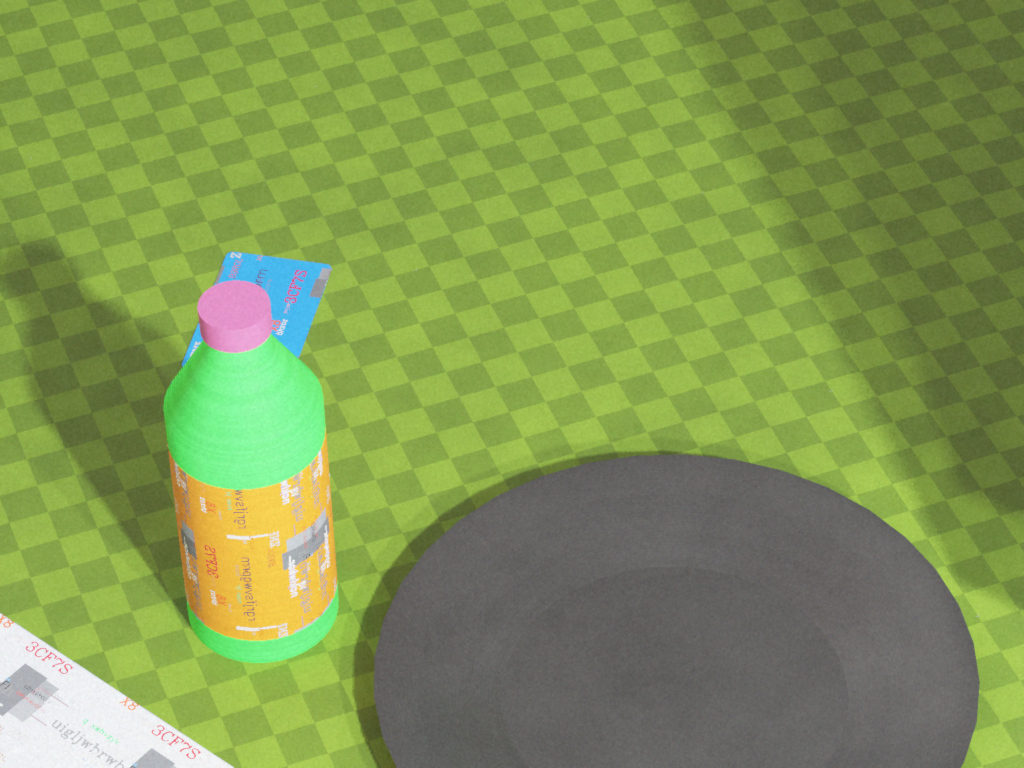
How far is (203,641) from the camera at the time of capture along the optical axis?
153.0 centimetres

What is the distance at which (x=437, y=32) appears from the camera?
184.1cm

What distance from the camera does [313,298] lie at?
66.59 inches

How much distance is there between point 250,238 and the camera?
5.659 feet

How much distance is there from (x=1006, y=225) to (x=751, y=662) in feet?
1.06

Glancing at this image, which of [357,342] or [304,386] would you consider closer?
[304,386]

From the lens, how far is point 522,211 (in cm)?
173.6

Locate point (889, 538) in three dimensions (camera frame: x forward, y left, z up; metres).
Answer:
(1.545, -0.170, -0.069)

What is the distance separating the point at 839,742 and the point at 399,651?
19.5 cm

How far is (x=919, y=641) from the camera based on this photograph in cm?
150.7

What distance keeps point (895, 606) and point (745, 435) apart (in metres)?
0.14

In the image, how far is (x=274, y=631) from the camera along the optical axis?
1.51 m

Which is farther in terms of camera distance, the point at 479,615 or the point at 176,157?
the point at 176,157

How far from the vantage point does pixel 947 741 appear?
1.46m

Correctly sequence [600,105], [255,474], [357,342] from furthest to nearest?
[600,105] > [357,342] > [255,474]

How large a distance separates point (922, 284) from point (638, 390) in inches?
6.27

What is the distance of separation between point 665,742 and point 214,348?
0.858 feet

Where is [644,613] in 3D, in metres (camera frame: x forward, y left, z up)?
(1.535, -0.059, -0.102)

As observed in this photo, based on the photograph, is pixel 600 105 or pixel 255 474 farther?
pixel 600 105

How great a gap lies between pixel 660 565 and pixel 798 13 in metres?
0.41

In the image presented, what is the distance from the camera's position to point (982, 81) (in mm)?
1805

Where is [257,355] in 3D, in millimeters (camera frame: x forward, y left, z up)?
(1425, 105, 12)

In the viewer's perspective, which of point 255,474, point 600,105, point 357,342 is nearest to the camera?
point 255,474
